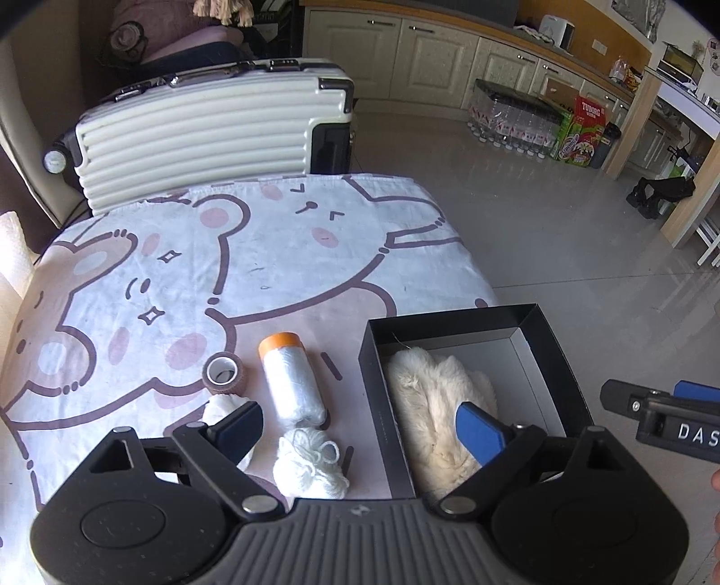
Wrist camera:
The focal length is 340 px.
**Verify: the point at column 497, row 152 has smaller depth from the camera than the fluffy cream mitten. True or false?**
false

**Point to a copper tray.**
not in the image

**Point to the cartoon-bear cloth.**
column 180, row 270

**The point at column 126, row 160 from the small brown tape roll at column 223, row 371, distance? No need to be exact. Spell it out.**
sixteen inches

